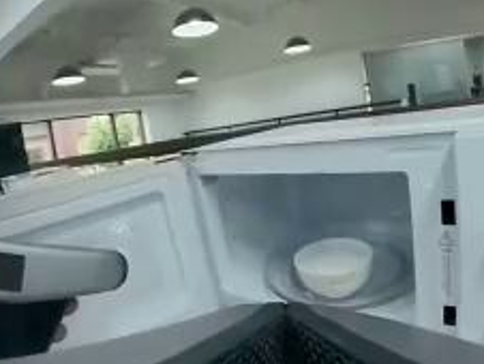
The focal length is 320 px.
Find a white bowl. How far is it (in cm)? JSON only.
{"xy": [333, 268], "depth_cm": 36.3}
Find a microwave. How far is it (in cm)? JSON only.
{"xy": [470, 202], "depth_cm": 20.9}
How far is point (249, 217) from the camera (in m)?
0.532
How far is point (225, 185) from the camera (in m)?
0.476
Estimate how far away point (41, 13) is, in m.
2.004
